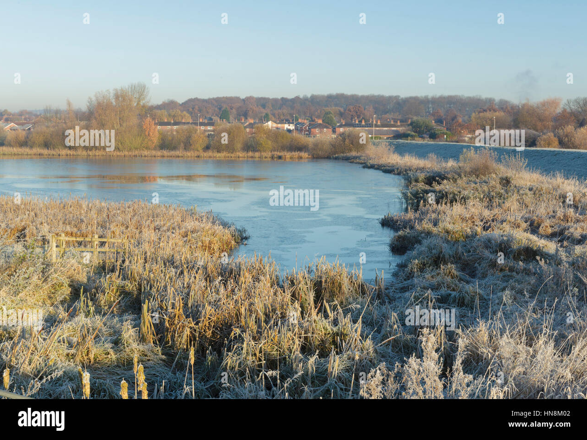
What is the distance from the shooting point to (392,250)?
11.7 meters

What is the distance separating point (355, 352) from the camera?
4.82 metres

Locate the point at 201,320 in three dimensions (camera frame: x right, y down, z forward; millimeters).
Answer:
(-1019, 1113, 5603)

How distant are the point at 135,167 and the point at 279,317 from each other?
32515mm

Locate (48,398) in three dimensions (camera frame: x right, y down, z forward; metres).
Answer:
(-1.89, 1.38, 3.91)

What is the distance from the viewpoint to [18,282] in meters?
6.37

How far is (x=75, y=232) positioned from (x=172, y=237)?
2.17m

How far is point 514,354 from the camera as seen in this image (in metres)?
4.64

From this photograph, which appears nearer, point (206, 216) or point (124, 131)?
point (206, 216)

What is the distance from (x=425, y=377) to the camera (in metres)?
3.83

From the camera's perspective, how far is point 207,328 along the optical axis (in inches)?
219

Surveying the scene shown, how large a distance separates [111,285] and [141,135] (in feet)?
161

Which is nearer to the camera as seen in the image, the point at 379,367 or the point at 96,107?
the point at 379,367

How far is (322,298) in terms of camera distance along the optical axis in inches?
286

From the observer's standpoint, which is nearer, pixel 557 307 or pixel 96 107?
pixel 557 307

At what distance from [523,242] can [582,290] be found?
2.43 meters

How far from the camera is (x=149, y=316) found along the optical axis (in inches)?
214

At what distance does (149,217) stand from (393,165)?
27945 mm

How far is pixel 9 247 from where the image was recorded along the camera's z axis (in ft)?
26.5

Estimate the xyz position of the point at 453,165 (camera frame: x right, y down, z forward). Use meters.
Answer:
(7.73, -2.63, 24.43)

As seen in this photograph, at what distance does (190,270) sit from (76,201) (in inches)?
317
